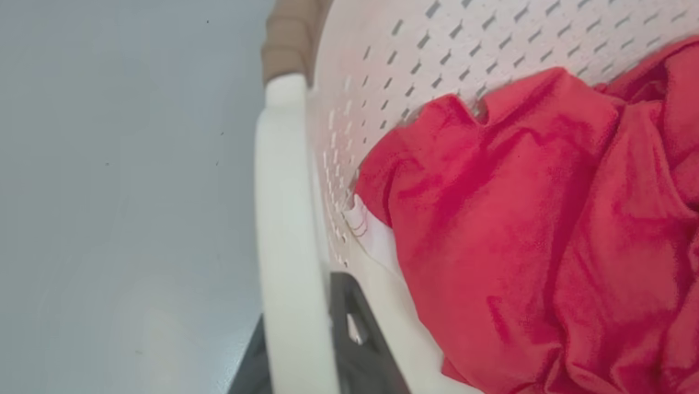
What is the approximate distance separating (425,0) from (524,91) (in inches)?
3.41

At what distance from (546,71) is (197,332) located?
20.2cm

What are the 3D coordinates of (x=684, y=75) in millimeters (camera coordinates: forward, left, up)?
(197, -141, 51)

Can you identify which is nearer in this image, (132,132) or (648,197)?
(648,197)

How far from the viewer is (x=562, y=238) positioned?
0.21 meters

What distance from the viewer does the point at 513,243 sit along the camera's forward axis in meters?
0.21

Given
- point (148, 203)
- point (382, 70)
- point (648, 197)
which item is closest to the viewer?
point (382, 70)

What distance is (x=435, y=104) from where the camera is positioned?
0.676ft

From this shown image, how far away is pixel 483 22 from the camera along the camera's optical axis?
0.17 m

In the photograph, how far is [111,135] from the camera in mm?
219

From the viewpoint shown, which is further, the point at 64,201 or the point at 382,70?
the point at 64,201

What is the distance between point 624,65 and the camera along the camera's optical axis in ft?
0.69

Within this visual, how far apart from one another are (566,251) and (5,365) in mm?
269

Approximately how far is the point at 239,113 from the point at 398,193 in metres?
0.09

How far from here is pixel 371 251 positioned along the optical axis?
220mm

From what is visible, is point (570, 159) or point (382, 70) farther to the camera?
point (570, 159)

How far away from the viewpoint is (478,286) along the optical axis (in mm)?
206

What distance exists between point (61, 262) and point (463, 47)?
0.679 feet

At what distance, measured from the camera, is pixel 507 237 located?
8.23 inches

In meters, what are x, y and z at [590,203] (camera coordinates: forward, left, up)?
(0.201, -0.103, -0.003)

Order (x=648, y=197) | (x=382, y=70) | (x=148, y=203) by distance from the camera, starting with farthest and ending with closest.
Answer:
1. (x=148, y=203)
2. (x=648, y=197)
3. (x=382, y=70)

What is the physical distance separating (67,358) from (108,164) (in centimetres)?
9.7

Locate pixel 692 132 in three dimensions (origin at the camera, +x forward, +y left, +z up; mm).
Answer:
(189, -139, 26)
